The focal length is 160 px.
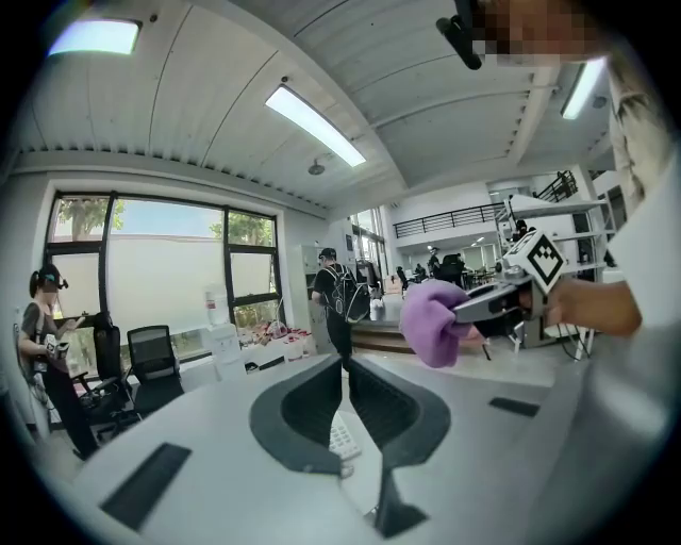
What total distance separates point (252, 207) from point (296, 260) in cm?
120.6

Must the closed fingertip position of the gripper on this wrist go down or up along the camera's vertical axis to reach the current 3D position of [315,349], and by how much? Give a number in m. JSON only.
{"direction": "down", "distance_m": 1.118}

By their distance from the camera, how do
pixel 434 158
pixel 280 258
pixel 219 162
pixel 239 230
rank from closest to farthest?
pixel 219 162 < pixel 434 158 < pixel 239 230 < pixel 280 258

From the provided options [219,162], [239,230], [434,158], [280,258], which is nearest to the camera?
[219,162]

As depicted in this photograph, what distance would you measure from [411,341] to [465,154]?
9.945 feet

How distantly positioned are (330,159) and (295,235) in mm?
1513

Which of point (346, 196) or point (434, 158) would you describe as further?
point (346, 196)

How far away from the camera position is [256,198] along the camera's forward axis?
2314mm

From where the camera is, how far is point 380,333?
2.799 m

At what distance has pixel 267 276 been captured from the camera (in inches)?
108.64

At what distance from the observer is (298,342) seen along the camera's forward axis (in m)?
2.099

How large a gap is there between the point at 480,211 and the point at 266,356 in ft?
26.908

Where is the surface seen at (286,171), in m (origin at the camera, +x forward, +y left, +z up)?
(2.087, 0.833, 1.547)

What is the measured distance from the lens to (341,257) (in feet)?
13.223

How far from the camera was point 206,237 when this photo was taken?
6.343 feet

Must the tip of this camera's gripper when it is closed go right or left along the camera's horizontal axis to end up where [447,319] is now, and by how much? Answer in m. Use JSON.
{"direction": "right", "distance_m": 0.131}

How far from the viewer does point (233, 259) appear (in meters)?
2.248

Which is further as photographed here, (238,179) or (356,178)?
(356,178)

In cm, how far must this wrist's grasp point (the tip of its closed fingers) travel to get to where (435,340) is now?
15.5

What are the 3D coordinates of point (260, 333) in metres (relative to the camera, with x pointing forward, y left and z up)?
(2.373, 1.351, -0.977)

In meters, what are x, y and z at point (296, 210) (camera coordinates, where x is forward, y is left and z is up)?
(3.000, 0.918, 1.291)

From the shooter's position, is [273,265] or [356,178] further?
[273,265]

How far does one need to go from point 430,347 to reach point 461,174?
10.264 ft

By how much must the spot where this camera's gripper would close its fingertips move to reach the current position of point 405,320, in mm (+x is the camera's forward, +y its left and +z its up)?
(122, -91, -19)

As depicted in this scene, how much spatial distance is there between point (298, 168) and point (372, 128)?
1.243m

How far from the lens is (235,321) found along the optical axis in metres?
2.123

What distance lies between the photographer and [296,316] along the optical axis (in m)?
2.604
